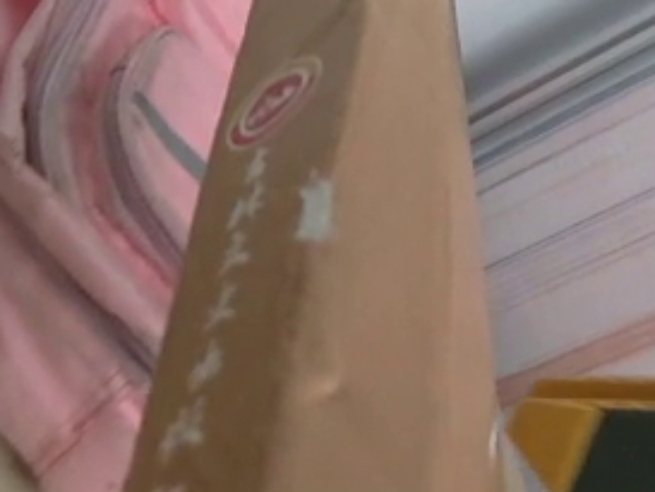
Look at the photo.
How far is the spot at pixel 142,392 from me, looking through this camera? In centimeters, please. 34.5
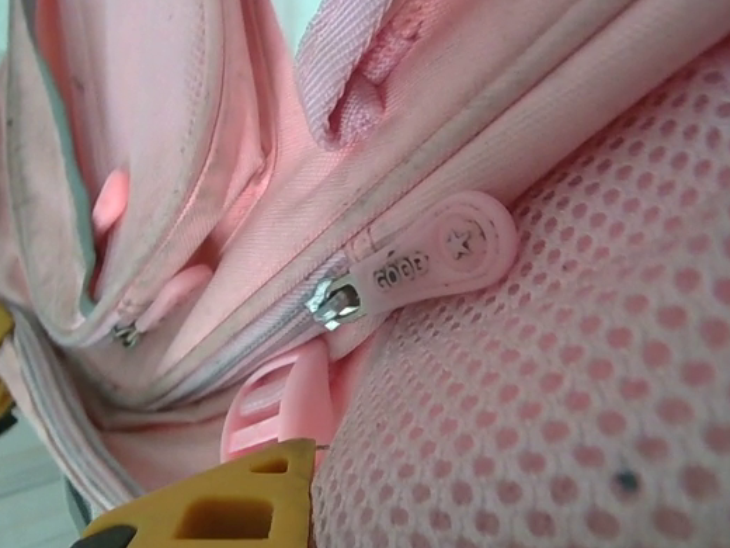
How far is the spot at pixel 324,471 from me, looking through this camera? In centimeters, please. 7.2
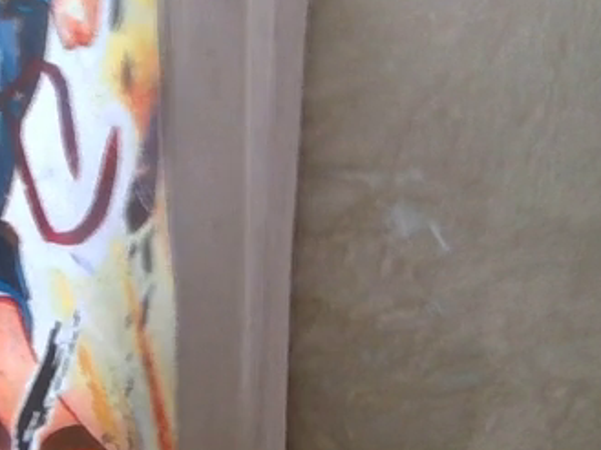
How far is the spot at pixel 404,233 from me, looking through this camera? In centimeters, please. 9.8
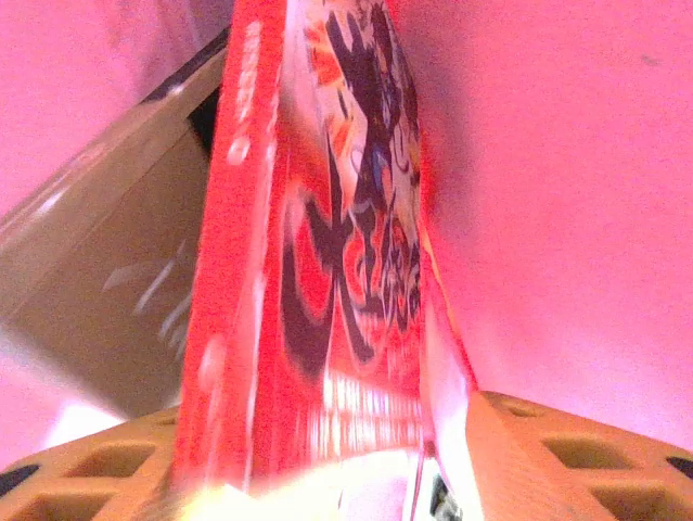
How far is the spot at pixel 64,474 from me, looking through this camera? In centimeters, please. 6.3
